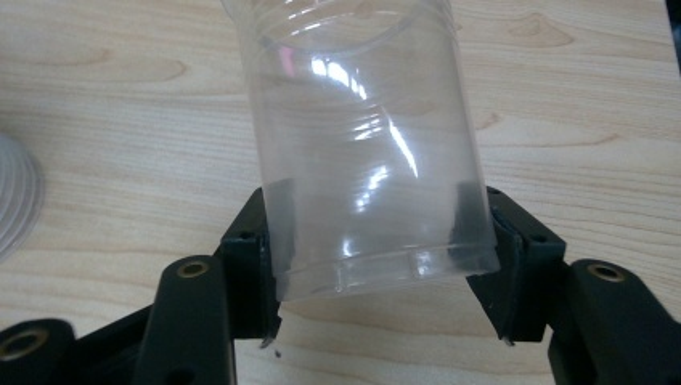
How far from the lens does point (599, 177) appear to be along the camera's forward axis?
17.6 cm

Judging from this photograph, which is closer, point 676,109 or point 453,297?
point 453,297

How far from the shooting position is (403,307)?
15.0 cm

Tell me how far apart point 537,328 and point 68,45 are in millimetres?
243

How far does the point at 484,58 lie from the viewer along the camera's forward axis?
197 millimetres

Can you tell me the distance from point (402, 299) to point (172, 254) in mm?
102

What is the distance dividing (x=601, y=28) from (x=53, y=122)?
30.8 centimetres

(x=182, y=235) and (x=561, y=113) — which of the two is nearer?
(x=182, y=235)

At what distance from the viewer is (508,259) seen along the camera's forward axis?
7.5 cm

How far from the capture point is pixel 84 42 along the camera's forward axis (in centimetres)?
18.6

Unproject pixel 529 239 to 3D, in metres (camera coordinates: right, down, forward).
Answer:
(0.039, 0.010, 0.071)

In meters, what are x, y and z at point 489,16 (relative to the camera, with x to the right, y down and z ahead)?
(0.089, -0.105, 0.207)

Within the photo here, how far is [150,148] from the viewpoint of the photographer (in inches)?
6.62

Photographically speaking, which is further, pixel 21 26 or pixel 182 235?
pixel 21 26

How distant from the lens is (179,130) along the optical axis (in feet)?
0.565

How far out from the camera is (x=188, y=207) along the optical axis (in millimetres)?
159

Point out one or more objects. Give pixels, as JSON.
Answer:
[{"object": "cup", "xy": [370, 145]}]

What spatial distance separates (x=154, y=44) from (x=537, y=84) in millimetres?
211
